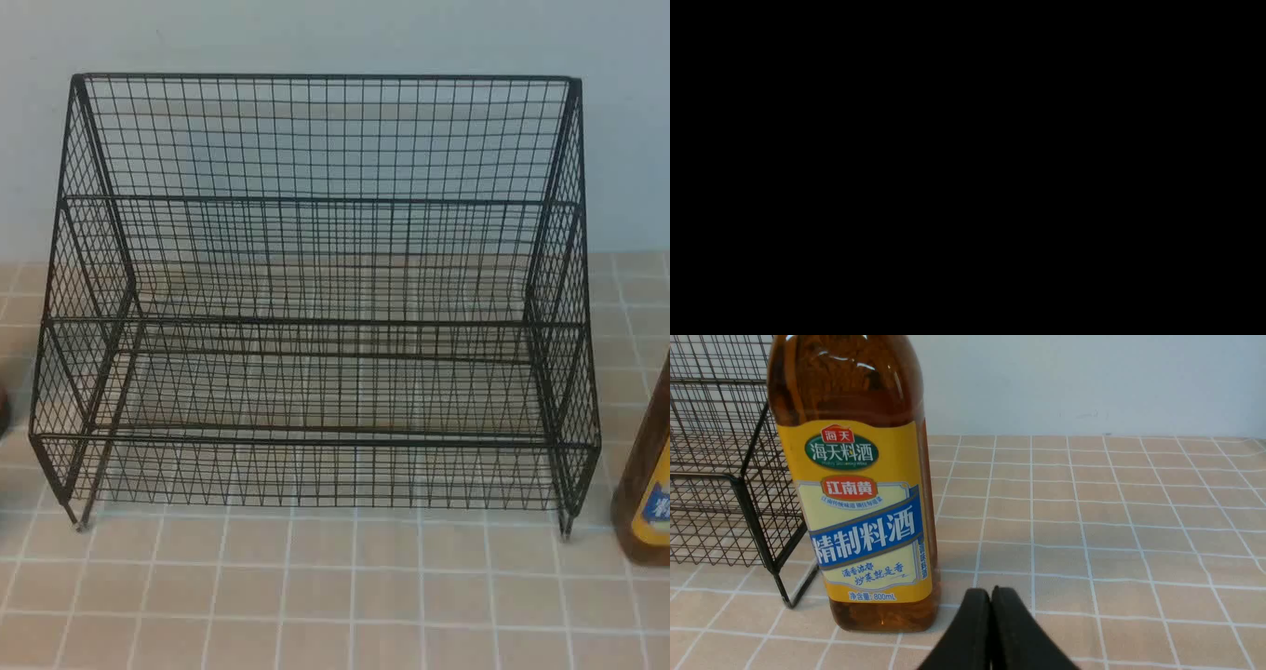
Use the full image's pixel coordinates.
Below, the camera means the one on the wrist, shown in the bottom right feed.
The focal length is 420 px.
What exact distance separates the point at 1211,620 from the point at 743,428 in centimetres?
59.7

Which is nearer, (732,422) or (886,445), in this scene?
(886,445)

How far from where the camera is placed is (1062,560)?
371mm

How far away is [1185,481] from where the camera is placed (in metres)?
0.48

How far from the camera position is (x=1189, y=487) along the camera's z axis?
18.28 inches

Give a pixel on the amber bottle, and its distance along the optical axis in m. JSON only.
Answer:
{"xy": [855, 489], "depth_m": 0.231}

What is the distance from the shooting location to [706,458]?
1.777ft

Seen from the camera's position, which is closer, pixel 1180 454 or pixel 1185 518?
pixel 1185 518

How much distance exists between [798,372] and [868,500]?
2.91 inches

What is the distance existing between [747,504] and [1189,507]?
1.308 feet

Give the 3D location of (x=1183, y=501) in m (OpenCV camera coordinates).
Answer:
(0.216, -0.009, 0.444)

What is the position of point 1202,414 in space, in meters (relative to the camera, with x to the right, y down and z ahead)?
(0.293, -0.125, 0.552)

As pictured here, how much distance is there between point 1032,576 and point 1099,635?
74 millimetres

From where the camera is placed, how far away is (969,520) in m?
0.42

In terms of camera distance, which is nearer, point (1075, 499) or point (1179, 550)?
point (1179, 550)

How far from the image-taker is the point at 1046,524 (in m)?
0.41

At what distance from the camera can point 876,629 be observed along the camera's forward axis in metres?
0.31

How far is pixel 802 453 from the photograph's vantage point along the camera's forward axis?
0.22 metres
